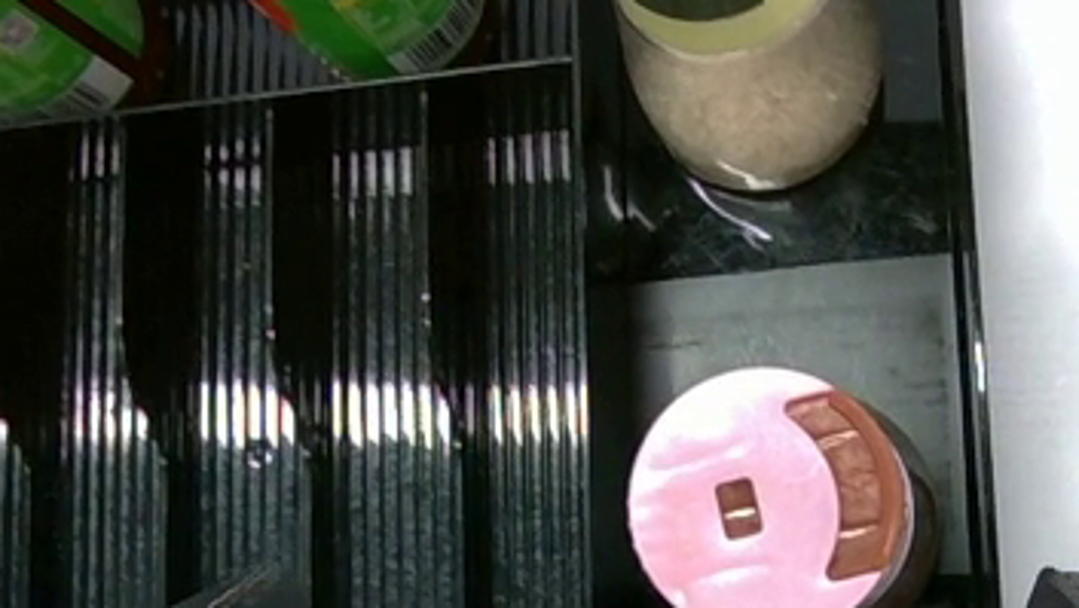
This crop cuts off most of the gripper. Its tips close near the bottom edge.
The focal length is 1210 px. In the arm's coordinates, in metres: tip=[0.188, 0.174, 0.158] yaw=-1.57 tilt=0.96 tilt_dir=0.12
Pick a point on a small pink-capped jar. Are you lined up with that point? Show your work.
Small pink-capped jar: at (780, 508)
Spot straight below the gripper: (722, 584)
Offset right in the image ~ 0.010 m
Offset up in the image ~ 0.012 m
Image right, in the arm's axes = (cos(yaw), sin(yaw)) = (cos(-1.57), sin(-1.57)) = (0.001, -1.000)
Image up, in the arm's axes = (-sin(yaw), cos(yaw)) = (1.000, 0.001)
Move = offset right * image right + offset up * image up = 0.010 * (0.001, -1.000) + 0.012 * (1.000, 0.001) = (0.012, -0.010) m
New position = tip + move = (0.188, 0.174) + (0.012, -0.010) = (0.200, 0.164) m
Length of the move = sqrt(0.012**2 + (-0.010)**2) = 0.016 m
Lined up (within 0.02 m)? 0.016 < 0.02, so yes
